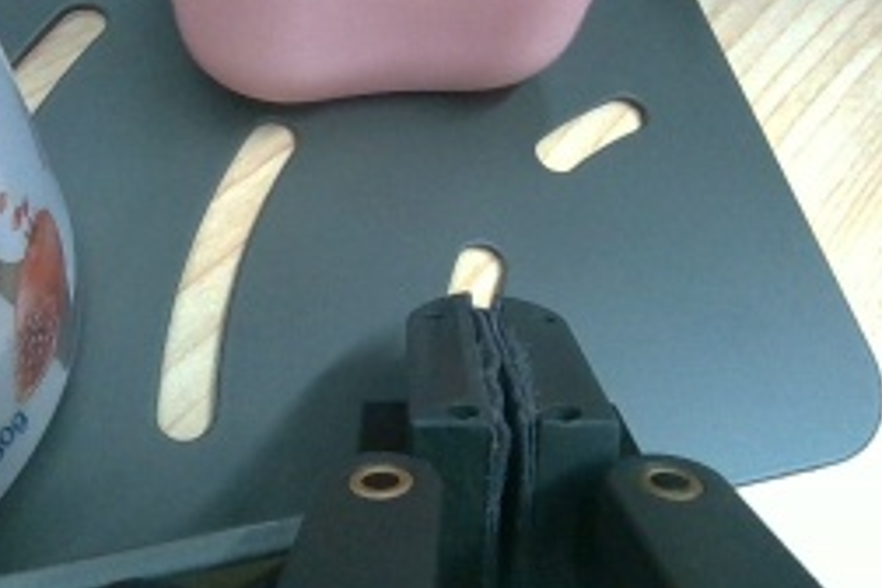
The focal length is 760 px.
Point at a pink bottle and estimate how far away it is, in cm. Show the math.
Location: (334, 8)
Endpoints: (176, 10), (582, 10)
Apparent size = 582 - 176 = 406 px
Actual size: about 6.4 cm
Distance = focal length * actual size / apparent size = 760 * 6.4 / 406 = 12.0 cm
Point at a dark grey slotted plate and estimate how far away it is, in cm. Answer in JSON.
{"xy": [659, 243], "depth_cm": 13.1}
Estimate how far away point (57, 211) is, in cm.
9.7
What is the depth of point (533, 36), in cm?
12.4
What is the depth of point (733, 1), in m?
0.16
